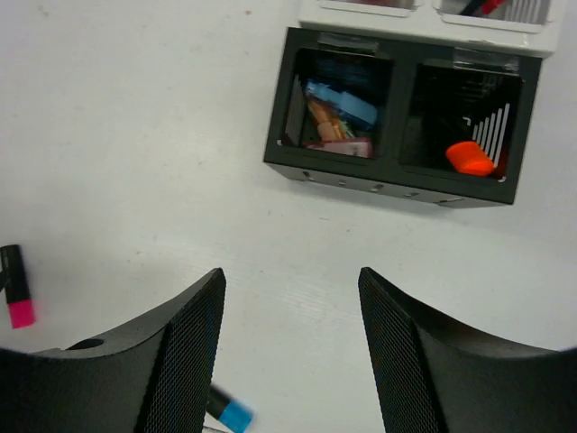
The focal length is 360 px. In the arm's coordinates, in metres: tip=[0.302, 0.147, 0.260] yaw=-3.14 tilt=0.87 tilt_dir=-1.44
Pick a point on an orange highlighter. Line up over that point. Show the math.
Orange highlighter: pixel (469, 159)
Where the gripper would land: (328, 235)
Error right in the image ~ 0.116 m
Error up in the image ~ 0.065 m
Image right, in the arm's axes = (cos(yaw), sin(yaw)) = (cos(-3.14), sin(-3.14)) = (-1.000, -0.002)
Image up, in the arm's axes = (-sin(yaw), cos(yaw)) = (0.002, -1.000)
Move = error right * image right + error up * image up = 0.116 * (-1.000, -0.002) + 0.065 * (0.002, -1.000) = (-0.116, -0.065) m
Target = tip + move = (0.302, 0.147) + (-0.116, -0.065) = (0.186, 0.082) m
Length of the move = sqrt((-0.116)**2 + (-0.065)**2) = 0.133 m
Already lined up (within 0.02 m)? 0.133 >= 0.02, so no
